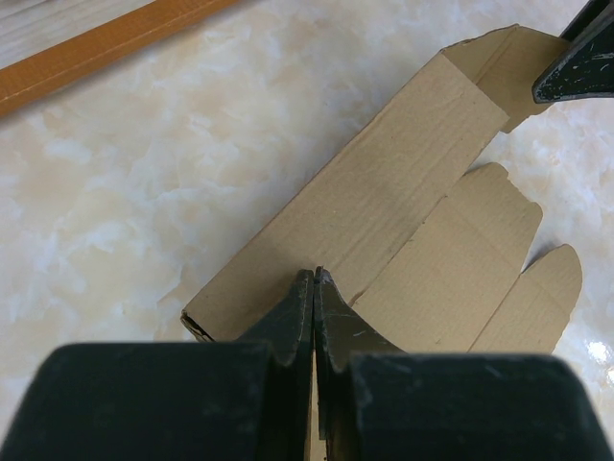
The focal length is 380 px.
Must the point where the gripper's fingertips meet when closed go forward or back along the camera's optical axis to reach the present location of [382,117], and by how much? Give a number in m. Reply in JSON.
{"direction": "forward", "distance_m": 0.025}

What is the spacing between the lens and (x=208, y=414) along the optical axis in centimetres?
3.0

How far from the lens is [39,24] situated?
235 mm

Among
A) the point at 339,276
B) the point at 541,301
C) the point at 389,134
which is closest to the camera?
the point at 339,276

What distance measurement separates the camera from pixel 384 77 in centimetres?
28.5

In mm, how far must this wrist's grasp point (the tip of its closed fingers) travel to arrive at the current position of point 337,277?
9

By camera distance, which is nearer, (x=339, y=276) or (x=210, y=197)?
(x=339, y=276)

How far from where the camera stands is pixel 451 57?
0.19 m

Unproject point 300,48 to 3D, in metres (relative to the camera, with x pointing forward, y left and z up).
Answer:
(0.274, 0.008, 0.134)

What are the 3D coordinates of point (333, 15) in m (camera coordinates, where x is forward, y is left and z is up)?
(0.286, -0.016, 0.165)

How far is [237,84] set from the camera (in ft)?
0.85

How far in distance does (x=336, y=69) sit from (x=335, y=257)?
0.595 ft

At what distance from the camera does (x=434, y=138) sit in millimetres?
177

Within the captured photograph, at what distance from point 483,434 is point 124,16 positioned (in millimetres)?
276

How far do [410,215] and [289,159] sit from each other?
4.61 inches

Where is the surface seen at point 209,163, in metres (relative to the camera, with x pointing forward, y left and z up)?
(0.244, 0.067, 0.044)

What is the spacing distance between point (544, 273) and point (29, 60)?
0.36 m

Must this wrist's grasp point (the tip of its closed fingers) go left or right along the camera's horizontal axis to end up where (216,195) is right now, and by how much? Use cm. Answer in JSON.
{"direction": "left", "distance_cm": 6.2}

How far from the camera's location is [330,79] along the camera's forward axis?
275 mm

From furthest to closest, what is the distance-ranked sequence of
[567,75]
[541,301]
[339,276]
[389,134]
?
[541,301], [567,75], [389,134], [339,276]

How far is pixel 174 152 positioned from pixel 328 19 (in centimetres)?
15.6

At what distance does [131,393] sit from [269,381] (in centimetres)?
1.4

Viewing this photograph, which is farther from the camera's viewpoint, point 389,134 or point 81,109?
point 81,109

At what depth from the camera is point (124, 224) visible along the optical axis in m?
0.23

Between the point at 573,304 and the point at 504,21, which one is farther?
the point at 504,21

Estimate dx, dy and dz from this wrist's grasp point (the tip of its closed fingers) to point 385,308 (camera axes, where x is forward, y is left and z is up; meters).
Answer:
(0.099, -0.048, -0.032)

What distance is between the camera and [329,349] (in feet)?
0.24
